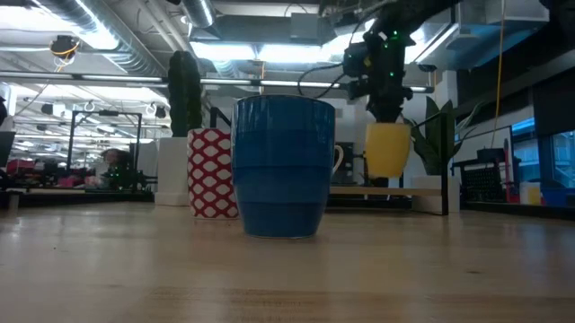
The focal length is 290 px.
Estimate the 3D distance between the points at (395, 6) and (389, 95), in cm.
19.9
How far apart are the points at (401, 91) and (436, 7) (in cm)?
19.2
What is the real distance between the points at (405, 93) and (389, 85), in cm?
3.3
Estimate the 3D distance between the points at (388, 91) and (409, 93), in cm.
3.7
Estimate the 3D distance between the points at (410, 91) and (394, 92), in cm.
2.7
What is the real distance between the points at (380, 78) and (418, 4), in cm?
15.1
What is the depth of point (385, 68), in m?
0.601
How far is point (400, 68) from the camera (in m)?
0.602
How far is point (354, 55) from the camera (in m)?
0.651
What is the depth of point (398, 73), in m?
0.600
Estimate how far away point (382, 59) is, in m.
0.607
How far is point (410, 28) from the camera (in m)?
0.609
